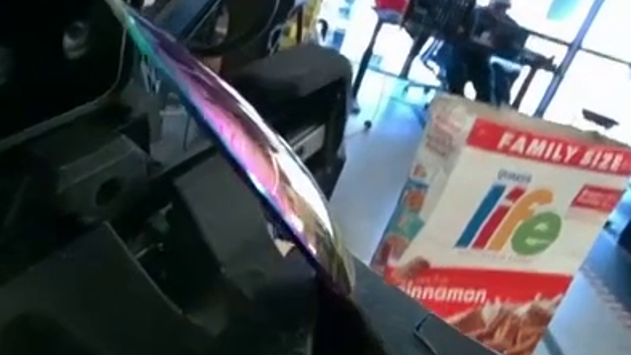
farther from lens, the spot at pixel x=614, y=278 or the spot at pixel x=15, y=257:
the spot at pixel x=614, y=278
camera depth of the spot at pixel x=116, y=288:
95 millimetres
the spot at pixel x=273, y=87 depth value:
150 millimetres
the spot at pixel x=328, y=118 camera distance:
180 millimetres
